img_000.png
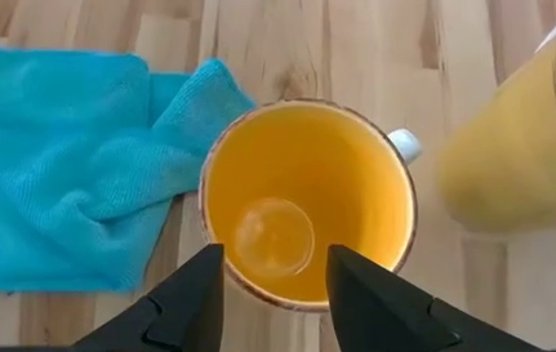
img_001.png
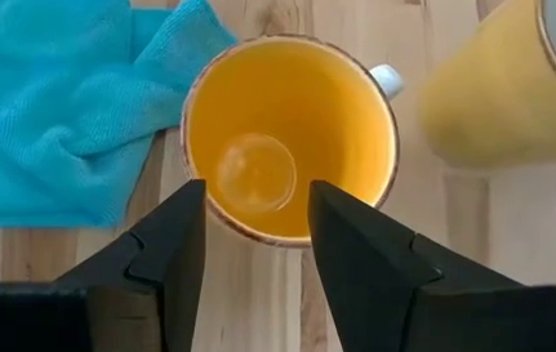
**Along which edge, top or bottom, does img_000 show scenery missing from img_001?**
top

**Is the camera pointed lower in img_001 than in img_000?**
yes

